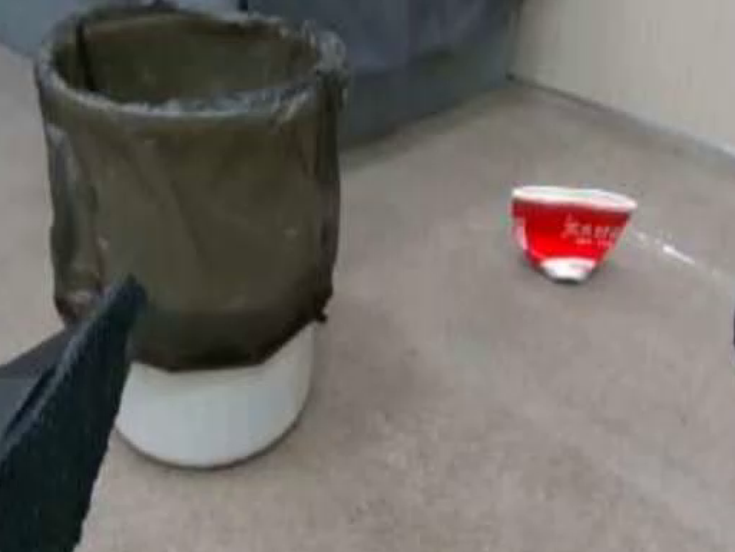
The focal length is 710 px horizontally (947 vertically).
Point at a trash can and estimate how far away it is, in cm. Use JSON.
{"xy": [192, 124], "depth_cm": 47.9}
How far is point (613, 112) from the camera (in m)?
1.494
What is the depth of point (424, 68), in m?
1.302
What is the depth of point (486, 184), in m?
1.158
